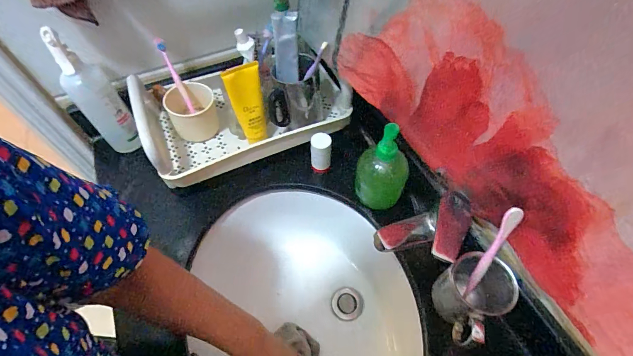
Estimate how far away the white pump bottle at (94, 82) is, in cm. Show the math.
Endpoints: (40, 29), (141, 147)
True size ≈ 26.5 cm
Size in pixels = sqrt((141 - 40)^2 + (147 - 29)^2) = 155 px
Focal length ≈ 320 px
Depth = focal length * true size / size in pixels = 320 * 26.5 / 155 = 54.7 cm
